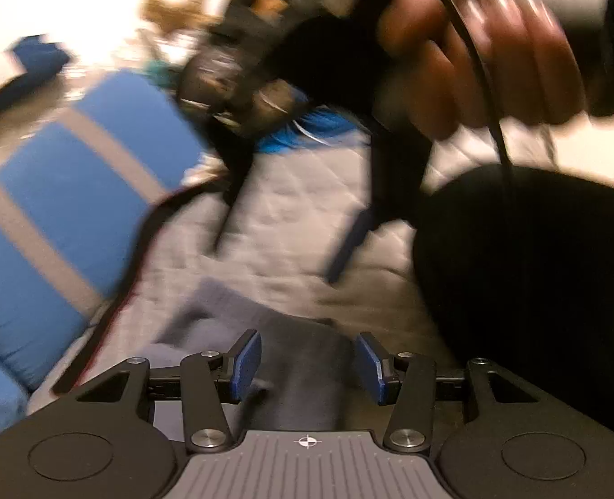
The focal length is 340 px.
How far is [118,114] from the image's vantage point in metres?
0.505

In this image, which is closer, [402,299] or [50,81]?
[402,299]

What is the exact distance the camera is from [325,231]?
40.8 centimetres

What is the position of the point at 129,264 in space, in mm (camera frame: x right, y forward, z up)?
(-277, 470, -22)

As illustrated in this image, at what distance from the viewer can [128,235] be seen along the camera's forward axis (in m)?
0.477

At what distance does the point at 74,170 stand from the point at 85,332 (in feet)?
0.852

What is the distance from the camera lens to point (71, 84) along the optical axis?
0.500 meters

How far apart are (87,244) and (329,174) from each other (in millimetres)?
392

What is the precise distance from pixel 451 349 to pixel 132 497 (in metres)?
0.238

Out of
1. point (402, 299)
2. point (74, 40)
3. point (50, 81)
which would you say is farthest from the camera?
point (74, 40)

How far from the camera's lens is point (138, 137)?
20.30 inches

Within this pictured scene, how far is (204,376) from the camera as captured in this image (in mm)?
84

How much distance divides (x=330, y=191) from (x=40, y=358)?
1.656 ft

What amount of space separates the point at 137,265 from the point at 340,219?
0.319 metres

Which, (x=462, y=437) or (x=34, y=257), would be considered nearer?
(x=462, y=437)

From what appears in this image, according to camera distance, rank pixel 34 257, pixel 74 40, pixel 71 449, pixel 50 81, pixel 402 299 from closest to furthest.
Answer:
pixel 71 449 < pixel 402 299 < pixel 34 257 < pixel 50 81 < pixel 74 40

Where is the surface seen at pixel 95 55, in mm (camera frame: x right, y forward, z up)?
(-483, 553, 445)

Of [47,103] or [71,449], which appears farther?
[47,103]

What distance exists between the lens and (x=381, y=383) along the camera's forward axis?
90 millimetres

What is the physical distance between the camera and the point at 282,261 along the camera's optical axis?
1.333ft

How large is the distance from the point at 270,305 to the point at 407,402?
0.301m

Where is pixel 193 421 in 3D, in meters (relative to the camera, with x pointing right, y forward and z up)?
(-0.024, 0.062, -0.037)

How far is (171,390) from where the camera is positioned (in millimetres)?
84
